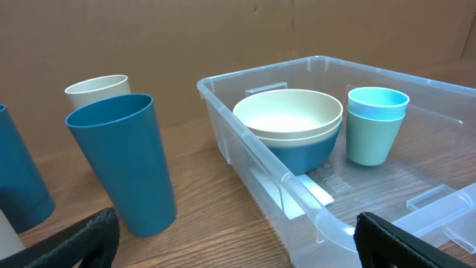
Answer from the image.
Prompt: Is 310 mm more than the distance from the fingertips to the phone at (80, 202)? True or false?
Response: No phone in view, so I can't say.

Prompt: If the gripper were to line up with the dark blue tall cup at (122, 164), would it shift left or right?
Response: left

